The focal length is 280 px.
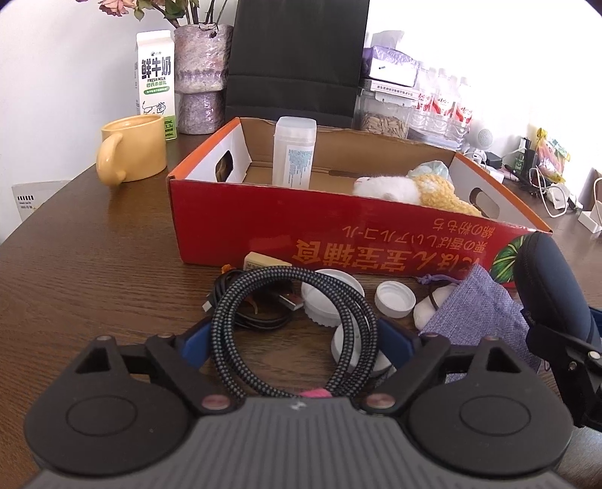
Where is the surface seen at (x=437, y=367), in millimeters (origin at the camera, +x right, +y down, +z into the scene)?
(45, 38, 77)

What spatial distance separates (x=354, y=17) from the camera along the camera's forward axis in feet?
1.254

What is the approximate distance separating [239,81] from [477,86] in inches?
23.60

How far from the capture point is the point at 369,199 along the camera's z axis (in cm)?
16.9

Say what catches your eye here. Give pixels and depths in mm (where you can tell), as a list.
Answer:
- braided cable (294, 331)
- box (338, 240): 190 mm

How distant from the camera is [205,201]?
172mm

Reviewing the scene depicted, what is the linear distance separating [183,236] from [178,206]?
0.024m

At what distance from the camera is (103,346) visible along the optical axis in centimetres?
7.5

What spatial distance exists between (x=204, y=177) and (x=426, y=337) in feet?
0.660

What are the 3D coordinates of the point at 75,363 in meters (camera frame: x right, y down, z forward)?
(-0.072, 0.036, 0.064)

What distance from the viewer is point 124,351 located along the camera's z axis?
0.081 metres

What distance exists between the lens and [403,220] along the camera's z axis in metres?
0.178

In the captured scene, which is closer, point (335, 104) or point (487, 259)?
point (487, 259)

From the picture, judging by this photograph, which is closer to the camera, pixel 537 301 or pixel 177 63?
pixel 537 301

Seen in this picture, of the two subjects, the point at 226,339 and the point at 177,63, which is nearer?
the point at 226,339

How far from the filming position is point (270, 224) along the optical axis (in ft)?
0.599

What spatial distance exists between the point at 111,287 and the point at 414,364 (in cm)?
20.5

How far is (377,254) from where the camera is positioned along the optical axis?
197mm
